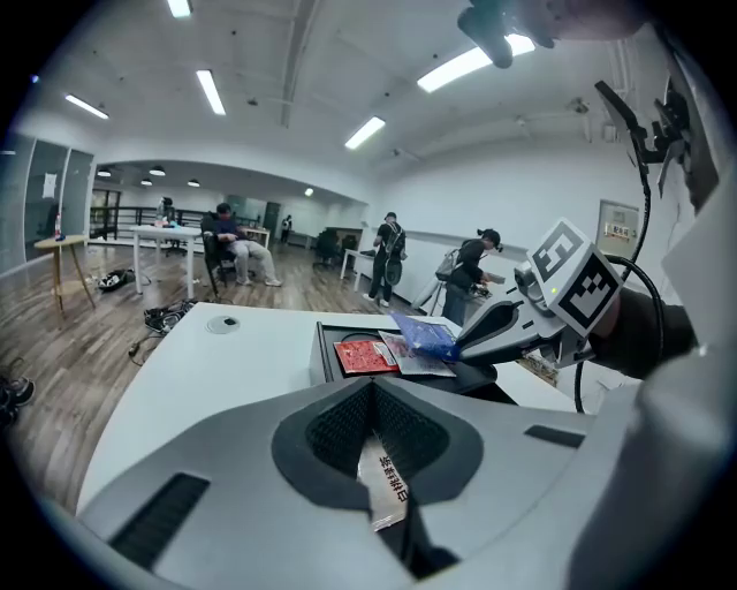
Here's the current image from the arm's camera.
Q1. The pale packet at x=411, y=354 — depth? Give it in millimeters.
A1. Looks like 208 mm.

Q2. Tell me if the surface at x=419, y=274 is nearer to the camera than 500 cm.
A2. yes

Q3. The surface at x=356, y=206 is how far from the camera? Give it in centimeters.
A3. Roughly 483.2 cm.

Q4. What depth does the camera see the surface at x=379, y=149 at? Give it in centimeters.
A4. Around 309.5 cm.

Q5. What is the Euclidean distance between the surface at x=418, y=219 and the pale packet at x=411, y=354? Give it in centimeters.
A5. ~337.6 cm

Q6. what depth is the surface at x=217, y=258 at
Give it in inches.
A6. Approximately 68.8 in.

